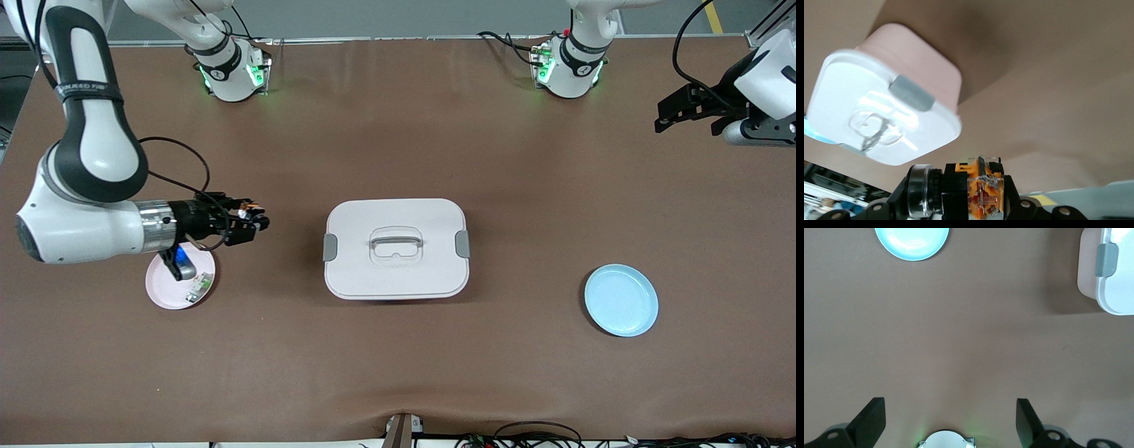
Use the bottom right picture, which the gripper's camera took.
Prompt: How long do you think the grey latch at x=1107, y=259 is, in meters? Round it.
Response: 0.07 meters.

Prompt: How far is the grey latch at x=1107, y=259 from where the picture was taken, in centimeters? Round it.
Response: 45 centimeters.

